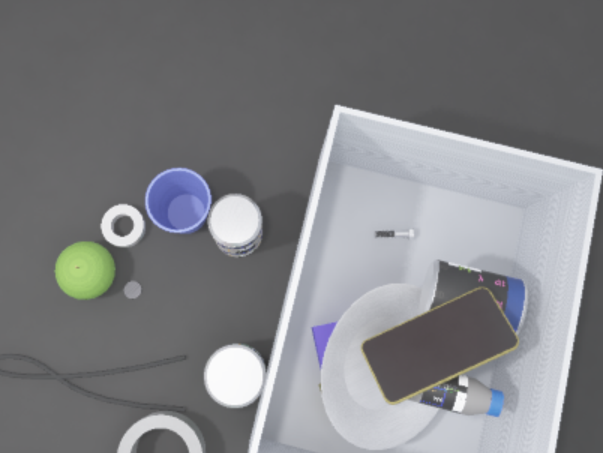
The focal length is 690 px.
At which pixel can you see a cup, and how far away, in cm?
[179, 201], 96.2 cm

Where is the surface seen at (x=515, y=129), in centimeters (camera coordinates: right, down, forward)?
(30.6, -13.9, 100.7)

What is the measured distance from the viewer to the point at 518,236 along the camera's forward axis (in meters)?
0.980

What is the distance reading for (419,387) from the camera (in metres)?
0.767

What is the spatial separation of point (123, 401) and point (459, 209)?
528 millimetres

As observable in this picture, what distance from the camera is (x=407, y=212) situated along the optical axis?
0.977 m

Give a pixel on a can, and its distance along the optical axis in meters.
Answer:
(234, 375), 0.826 meters

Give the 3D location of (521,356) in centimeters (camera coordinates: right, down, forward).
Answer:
(26.6, 15.7, 86.0)

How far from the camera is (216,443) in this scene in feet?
3.017

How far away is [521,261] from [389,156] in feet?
0.760

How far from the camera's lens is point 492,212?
0.983 m

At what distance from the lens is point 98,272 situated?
88.1 cm

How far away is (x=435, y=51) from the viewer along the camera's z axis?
1019 mm

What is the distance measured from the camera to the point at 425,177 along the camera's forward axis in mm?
949
